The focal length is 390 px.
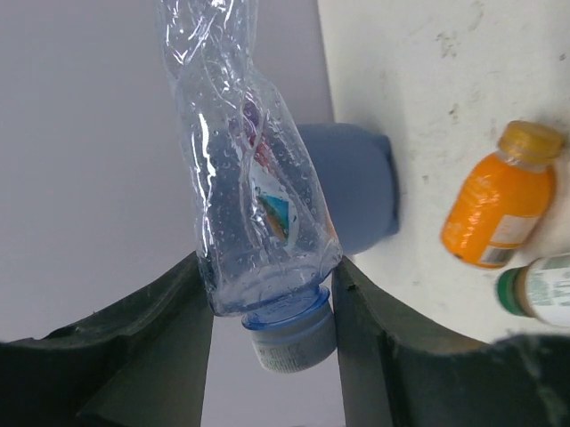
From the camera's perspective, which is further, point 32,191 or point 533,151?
point 32,191

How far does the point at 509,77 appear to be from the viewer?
324 millimetres

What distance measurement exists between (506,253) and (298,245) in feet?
0.880

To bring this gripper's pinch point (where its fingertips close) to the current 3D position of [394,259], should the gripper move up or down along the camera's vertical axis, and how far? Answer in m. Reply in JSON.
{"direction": "down", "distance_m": 0.052}

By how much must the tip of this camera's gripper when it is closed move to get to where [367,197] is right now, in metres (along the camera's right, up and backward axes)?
(0.115, 0.039, -0.367)

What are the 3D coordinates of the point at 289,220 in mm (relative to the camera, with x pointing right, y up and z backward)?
(1, -2, -112)

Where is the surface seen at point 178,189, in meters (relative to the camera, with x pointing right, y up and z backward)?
(-0.189, 0.042, -0.686)

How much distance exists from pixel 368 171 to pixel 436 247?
13.2 centimetres

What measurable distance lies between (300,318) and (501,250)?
0.859ft

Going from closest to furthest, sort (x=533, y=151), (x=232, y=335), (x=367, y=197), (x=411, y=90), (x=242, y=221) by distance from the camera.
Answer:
1. (x=242, y=221)
2. (x=533, y=151)
3. (x=411, y=90)
4. (x=367, y=197)
5. (x=232, y=335)

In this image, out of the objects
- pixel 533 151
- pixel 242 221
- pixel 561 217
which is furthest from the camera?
pixel 561 217

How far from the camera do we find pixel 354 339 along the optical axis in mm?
91

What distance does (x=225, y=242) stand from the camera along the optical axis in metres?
0.108

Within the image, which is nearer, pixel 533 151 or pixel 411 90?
pixel 533 151

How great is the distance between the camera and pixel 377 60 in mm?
539

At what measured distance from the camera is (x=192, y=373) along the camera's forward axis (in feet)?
0.347

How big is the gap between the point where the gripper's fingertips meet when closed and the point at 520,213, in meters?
0.230

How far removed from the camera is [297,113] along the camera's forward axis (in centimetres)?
72.7

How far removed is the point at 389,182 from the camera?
1.733 ft

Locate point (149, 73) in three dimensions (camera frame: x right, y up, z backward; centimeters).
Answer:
(-23.4, 24.2, -66.6)

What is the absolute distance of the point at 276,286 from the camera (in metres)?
0.110

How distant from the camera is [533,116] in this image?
30.8cm

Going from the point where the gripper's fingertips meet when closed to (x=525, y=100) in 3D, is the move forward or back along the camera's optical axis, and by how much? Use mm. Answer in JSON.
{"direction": "forward", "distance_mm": 164}

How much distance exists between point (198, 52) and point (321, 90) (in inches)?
26.31

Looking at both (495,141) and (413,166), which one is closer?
(495,141)

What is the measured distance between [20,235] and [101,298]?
16.7cm

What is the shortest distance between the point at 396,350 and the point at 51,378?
0.049 metres
